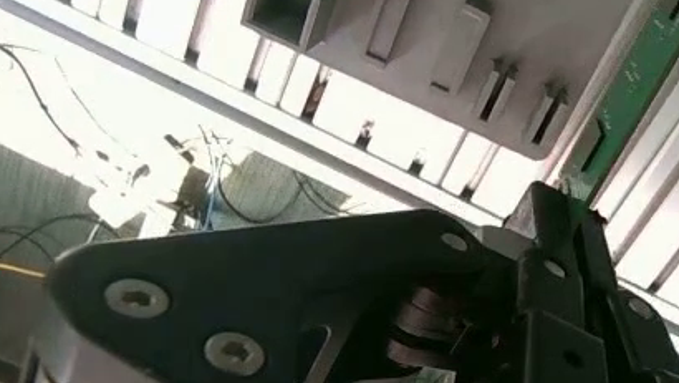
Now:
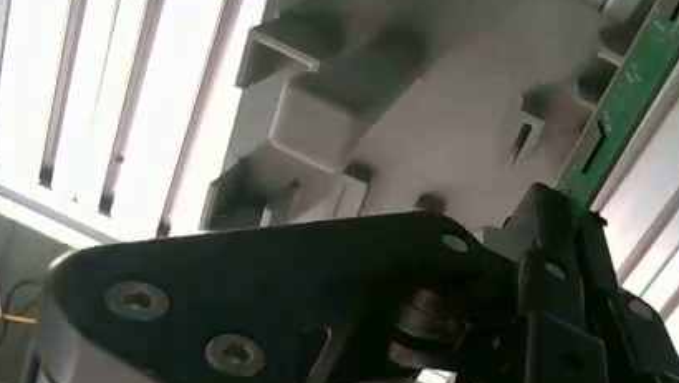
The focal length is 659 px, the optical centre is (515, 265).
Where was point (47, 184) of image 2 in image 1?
[66, 1]
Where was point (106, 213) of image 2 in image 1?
[131, 33]
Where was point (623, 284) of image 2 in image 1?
[669, 96]
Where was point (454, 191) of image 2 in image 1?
out of view
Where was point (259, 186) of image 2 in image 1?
out of view
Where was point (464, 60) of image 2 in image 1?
out of view
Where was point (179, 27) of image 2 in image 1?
out of view
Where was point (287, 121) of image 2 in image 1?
out of view
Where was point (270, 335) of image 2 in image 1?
on the gripper
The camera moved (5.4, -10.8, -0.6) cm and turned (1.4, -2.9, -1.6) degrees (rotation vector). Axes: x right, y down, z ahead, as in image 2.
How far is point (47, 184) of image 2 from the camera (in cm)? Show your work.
Match in image 1: (66, 1)
Lens distortion: too large to triangulate
Depth ≈ 42.8 cm
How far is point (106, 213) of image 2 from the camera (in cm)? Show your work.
Match in image 1: (131, 33)
Lens distortion: small
Without the rotation = (131, 33) rotated by (-1.4, 2.9, 1.6) degrees = (183, 47)
Disparity in y = 47 - 213 = -166 px
Pixels from centre = 47 - 265 = -218 px
Depth = (focal length · move down - pixels from centre · move ahead) / disparity = (659 · (-10.8) - (-218) · (-0.6)) / (-166) = (-7117.2 - 130.8) / (-166) = -7248 / (-166) = 43.7 cm
